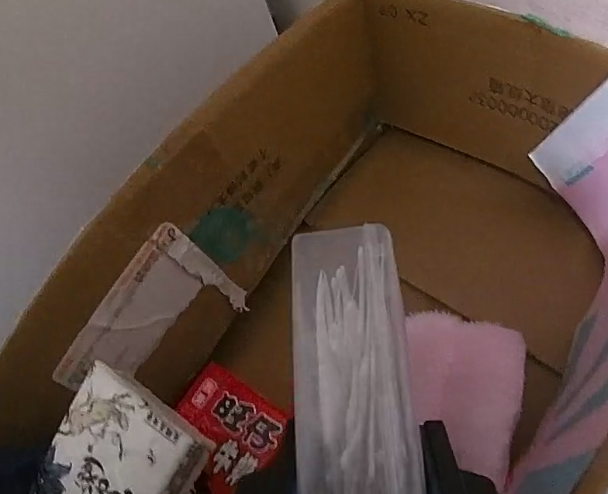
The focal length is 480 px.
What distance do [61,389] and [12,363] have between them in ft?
0.080

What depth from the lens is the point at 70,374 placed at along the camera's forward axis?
16.2 cm

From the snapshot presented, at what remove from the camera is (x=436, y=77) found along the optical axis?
0.720ft

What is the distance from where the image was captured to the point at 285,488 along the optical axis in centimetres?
8.6

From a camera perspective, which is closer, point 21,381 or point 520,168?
point 21,381

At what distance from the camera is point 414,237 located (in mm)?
233

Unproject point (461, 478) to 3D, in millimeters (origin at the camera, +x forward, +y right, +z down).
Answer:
(85, 32, 47)

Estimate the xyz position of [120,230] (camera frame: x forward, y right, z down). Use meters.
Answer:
(0.164, -0.066, -0.007)

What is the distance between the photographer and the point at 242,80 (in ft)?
0.607

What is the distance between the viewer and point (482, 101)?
212 mm

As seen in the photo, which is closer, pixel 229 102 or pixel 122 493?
pixel 122 493

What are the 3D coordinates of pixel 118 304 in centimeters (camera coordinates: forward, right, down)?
(17.2, -7.1, 2.0)

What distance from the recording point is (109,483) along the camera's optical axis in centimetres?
12.6

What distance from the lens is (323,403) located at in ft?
0.343

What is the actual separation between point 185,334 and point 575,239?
0.190m

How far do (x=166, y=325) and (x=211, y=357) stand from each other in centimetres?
4.1

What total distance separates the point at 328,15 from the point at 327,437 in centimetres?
18.0

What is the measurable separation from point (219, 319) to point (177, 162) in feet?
0.260

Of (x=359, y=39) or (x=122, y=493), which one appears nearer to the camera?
(x=122, y=493)

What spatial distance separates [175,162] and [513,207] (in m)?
0.163

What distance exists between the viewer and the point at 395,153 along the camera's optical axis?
0.262 meters
